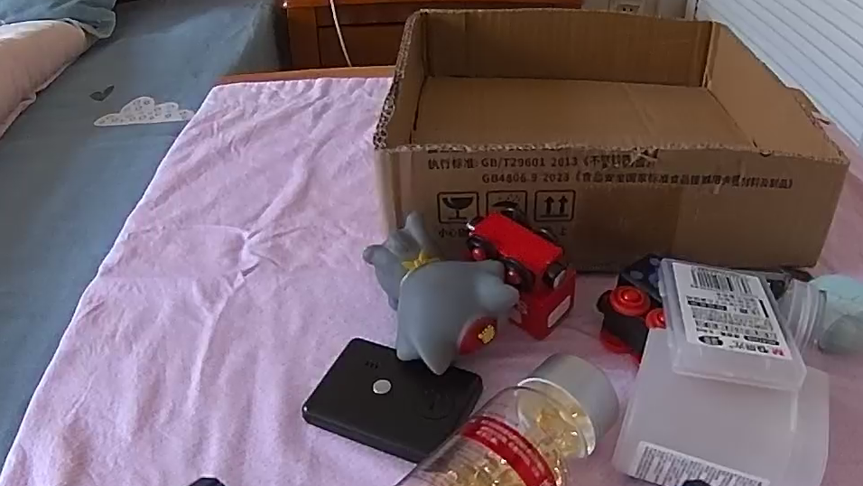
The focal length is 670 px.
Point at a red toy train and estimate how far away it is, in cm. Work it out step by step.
Position in the image: (538, 267)
Opposite edges: (490, 213), (561, 319)
Apparent size = sqrt((561 - 490)^2 + (319 - 213)^2) = 128 px
Real size ≈ 6.2 cm
Depth = focal length * real size / apparent size = 670 * 6.2 / 128 = 32.5 cm
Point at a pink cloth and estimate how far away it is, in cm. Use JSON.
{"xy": [232, 287], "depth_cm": 36.0}
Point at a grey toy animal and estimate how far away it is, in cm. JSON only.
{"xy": [448, 303], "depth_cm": 29.5}
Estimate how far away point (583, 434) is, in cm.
24.9
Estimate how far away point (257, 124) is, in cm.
49.7
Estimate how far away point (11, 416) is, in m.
0.39
